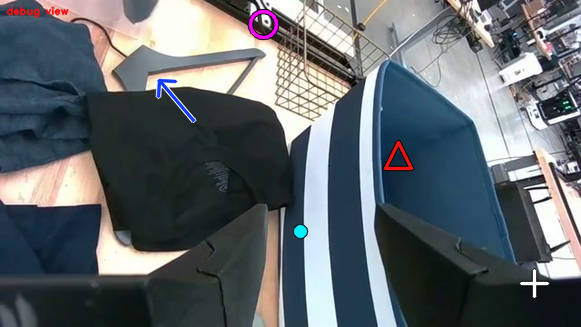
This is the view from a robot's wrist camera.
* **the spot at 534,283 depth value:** 4 cm
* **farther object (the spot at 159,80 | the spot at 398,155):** The spot at 398,155
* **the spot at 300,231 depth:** 43 cm
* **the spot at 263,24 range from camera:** 63 cm
